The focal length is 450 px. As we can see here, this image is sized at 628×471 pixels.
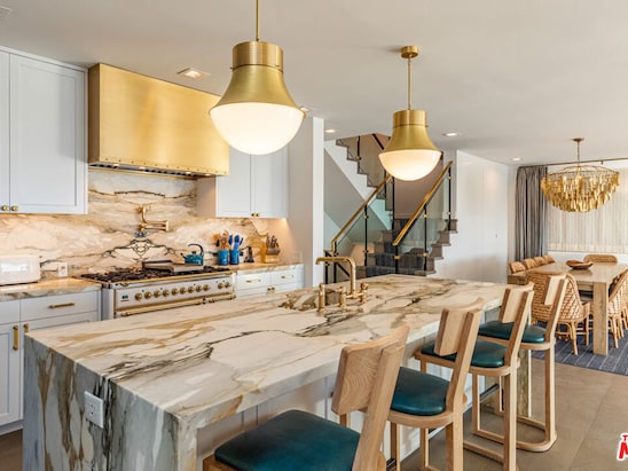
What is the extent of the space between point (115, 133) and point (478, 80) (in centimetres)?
297

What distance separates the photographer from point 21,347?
292 cm

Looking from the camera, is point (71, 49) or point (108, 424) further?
point (71, 49)

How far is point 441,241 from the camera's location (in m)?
7.00

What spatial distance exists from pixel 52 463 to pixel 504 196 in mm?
9220

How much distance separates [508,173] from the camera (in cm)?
941

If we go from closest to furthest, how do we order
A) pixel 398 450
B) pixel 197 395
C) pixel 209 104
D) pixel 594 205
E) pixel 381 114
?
1. pixel 197 395
2. pixel 398 450
3. pixel 209 104
4. pixel 381 114
5. pixel 594 205

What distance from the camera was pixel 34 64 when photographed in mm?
3161

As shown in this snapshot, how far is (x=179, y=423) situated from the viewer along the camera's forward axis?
1.07m

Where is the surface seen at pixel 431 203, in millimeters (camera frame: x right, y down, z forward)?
(1856, -509, 7108)

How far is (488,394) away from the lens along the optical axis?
3.58 meters

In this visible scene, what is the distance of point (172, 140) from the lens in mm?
3791

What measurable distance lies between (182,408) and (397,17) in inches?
95.4

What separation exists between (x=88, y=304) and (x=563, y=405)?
371 centimetres

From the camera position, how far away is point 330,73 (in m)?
3.56

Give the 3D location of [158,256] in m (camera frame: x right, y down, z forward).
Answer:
(-1.51, 0.20, 4.29)

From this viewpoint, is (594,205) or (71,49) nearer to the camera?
(71,49)

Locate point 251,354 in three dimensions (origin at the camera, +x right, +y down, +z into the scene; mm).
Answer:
(-219, 416, 1553)

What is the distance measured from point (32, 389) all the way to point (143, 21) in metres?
2.09

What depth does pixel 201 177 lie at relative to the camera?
14.7ft

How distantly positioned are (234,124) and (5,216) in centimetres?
255

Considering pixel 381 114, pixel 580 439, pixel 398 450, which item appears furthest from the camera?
pixel 381 114
